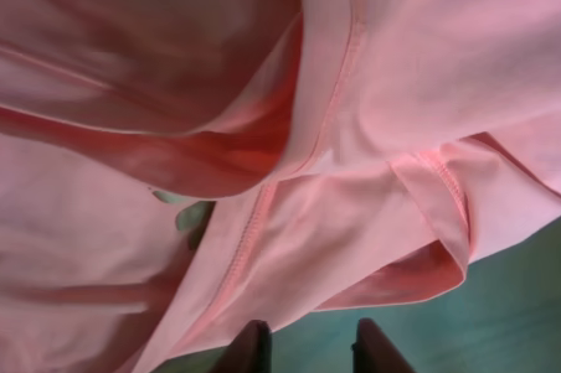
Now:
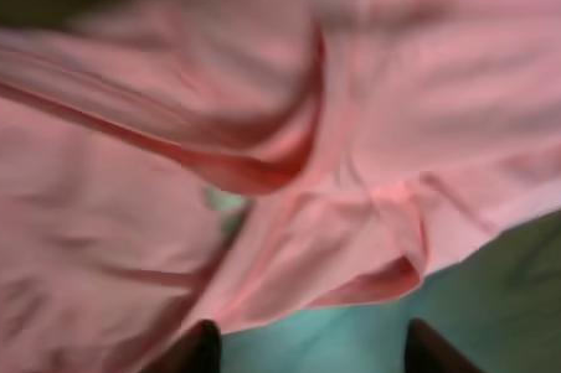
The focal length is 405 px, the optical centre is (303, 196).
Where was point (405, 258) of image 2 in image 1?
[441, 246]
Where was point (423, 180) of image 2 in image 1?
[472, 138]
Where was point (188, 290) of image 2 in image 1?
[144, 305]
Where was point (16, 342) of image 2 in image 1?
out of view
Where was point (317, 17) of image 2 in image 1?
out of view
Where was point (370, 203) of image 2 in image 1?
[391, 175]
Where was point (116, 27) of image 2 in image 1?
out of view
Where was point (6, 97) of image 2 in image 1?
out of view
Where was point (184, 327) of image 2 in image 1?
[150, 346]
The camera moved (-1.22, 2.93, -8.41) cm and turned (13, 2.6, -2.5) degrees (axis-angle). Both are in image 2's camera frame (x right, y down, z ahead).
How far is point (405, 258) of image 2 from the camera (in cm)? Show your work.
In image 1: (441, 246)
Lens distortion: small
Without the rotation = (441, 246) rotated by (-13, -2.6, 2.5) degrees = (424, 348)
Shift in y = 348 − 258 = 90 px
Pixels from centre = 348 − 196 = 152 px
Depth = (focal length × move down − pixels from centre × move ahead) ÷ shift = (405 × 2.93 − 152 × (-8.41)) ÷ 90 = (1186.65 − (-1278.32)) ÷ 90 = 2464.97 ÷ 90 = 27.4 cm
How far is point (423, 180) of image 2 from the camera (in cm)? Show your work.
In image 1: (472, 138)
Lens distortion: small
Without the rotation = (472, 138) rotated by (-13, -2.6, 2.5) degrees = (450, 237)
Shift in y = 237 − 180 = 57 px
Pixels from centre = 237 − 196 = 41 px
Depth = (focal length × move down − pixels from centre × move ahead) ÷ shift = (405 × 2.93 − 41 × (-8.41)) ÷ 57 = (1186.65 − (-344.81)) ÷ 57 = 1531.46 ÷ 57 = 26.9 cm
